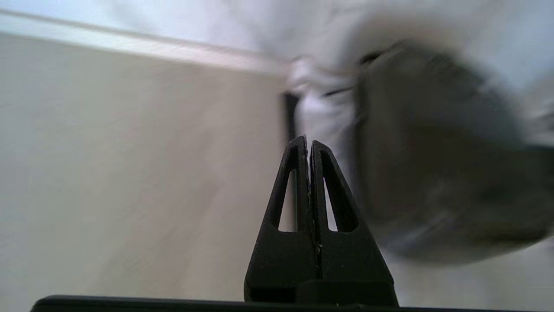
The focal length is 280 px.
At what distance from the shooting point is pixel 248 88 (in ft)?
2.143

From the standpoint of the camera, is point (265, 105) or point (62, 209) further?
point (265, 105)

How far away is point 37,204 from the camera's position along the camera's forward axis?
1.324 feet

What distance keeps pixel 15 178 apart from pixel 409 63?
673 mm

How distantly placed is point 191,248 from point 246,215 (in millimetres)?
99

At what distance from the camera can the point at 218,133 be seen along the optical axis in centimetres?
55.1

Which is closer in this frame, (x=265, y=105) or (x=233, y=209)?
(x=233, y=209)

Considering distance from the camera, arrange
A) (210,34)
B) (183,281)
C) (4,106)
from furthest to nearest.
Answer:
1. (210,34)
2. (4,106)
3. (183,281)

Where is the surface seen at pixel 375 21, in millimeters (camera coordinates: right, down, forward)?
(224, -315, 638)

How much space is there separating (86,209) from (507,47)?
3.218 feet

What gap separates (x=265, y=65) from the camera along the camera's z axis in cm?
70.8

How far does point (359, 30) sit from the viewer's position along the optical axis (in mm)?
654

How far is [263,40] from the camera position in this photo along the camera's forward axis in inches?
26.20

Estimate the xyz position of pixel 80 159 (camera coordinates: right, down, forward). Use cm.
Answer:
(-32.4, 0.0, 45.8)

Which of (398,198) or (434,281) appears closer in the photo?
(398,198)

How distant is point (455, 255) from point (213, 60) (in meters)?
0.632

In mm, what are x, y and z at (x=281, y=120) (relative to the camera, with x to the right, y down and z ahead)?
(7, -84, 610)

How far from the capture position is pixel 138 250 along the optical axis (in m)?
0.396

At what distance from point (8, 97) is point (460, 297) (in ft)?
2.913

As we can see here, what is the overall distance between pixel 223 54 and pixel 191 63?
0.081 meters

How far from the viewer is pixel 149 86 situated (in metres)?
0.592

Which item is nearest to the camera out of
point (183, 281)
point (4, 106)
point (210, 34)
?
point (183, 281)

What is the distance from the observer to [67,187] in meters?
0.427
